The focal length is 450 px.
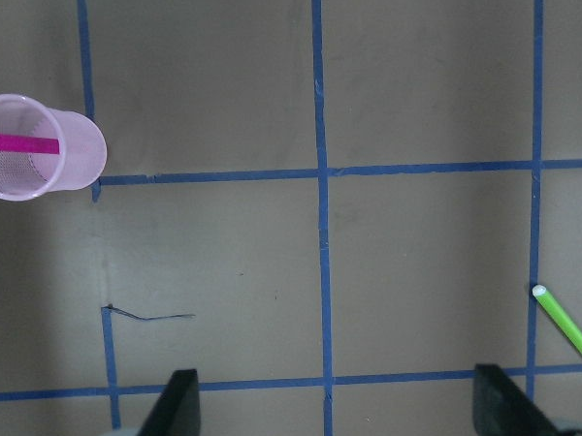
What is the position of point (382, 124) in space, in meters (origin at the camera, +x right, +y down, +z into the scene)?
(0.099, -0.101, 0.486)

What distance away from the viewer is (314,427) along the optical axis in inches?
20.82

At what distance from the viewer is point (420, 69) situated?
479 millimetres

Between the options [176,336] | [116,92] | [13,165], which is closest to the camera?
[13,165]

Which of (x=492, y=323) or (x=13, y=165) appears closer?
(x=13, y=165)

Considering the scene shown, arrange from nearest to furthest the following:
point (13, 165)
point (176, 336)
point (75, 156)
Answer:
point (75, 156) < point (13, 165) < point (176, 336)

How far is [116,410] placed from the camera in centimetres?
52.4

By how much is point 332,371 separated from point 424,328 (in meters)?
0.117

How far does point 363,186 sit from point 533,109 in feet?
0.666

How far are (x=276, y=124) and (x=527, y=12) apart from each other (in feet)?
0.960

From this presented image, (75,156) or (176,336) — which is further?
(176,336)

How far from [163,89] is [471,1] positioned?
1.114 ft

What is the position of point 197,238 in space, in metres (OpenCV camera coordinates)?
(-0.103, 0.023, 0.500)

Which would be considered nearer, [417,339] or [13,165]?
[13,165]

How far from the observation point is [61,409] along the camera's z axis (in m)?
0.524

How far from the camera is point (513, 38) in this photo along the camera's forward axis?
47.6 cm

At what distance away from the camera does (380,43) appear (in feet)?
1.558

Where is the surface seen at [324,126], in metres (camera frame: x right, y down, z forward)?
(0.036, -0.099, 0.485)

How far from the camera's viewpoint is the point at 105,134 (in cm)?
48.5

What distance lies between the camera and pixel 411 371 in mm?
521

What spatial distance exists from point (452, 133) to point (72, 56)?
16.24 inches

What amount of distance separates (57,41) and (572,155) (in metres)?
0.568

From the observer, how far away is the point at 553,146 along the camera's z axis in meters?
0.491
